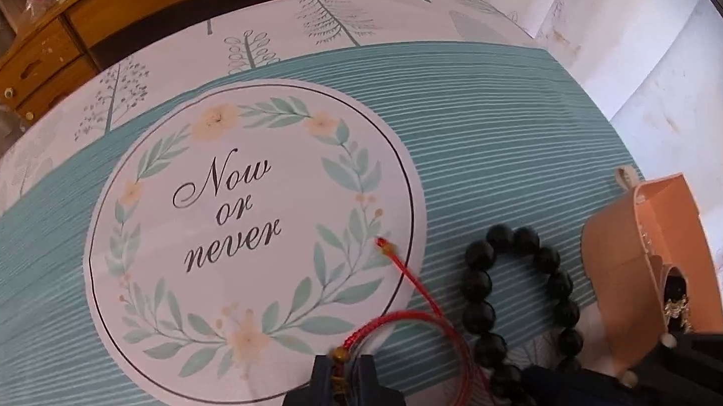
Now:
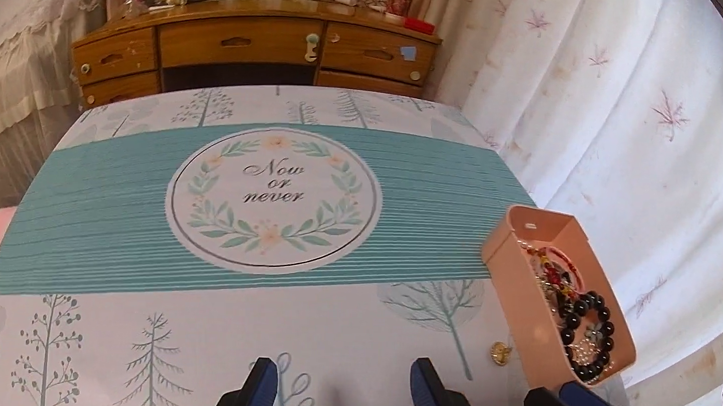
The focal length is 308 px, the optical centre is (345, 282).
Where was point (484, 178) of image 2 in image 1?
[552, 102]
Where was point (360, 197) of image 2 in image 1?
[384, 197]
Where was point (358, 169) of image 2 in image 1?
[366, 133]
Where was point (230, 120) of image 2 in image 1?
[145, 104]
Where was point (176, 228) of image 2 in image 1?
[114, 349]
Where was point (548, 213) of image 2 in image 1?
[663, 183]
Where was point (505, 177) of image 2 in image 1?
[573, 93]
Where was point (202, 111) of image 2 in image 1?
[109, 105]
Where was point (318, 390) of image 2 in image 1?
out of view
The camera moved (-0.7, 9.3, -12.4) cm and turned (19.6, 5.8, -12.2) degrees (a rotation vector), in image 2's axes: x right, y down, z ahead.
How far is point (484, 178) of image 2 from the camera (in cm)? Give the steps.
Match in image 1: (552, 102)
Lens distortion: too large to triangulate
Depth by eye ≈ 35.5 cm
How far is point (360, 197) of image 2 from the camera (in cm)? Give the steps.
Match in image 1: (384, 197)
Lens distortion: small
With the camera's turn undone = (384, 197) rotated by (-19.6, -5.8, 12.2) degrees = (357, 310)
Parallax in y = 310 - 197 = 113 px
Pixels from centre = 310 - 282 = 28 px
Depth = (focal length * move down - pixels from centre * move ahead) / parallax = (308 * 9.3 - 28 * (-12.4)) / 113 = (2864.4 - (-347.2)) / 113 = 3211.6 / 113 = 28.4 cm
